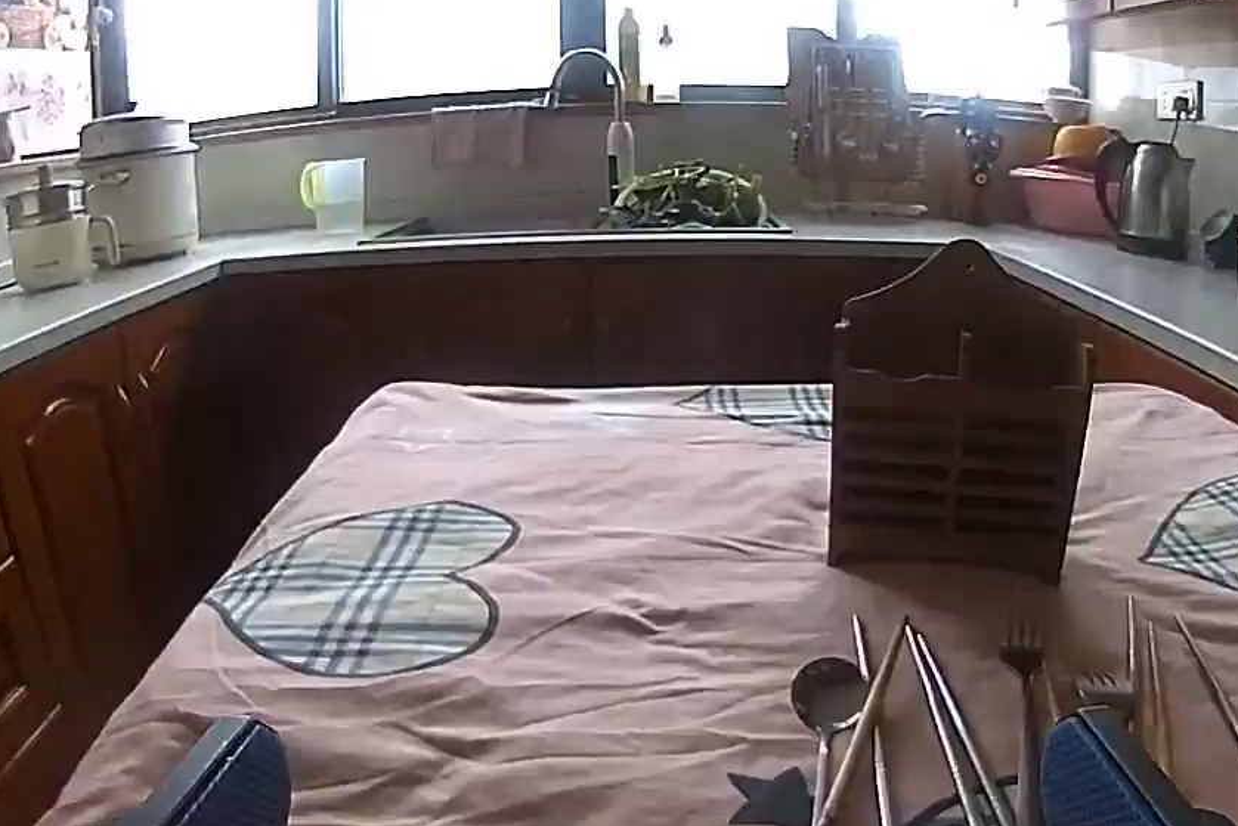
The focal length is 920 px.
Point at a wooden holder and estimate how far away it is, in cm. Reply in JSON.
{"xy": [959, 446], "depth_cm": 48.4}
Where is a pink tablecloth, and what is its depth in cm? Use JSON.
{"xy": [557, 520], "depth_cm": 57.3}
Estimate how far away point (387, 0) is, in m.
2.09
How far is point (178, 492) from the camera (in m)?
1.43
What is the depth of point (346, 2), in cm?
208.8
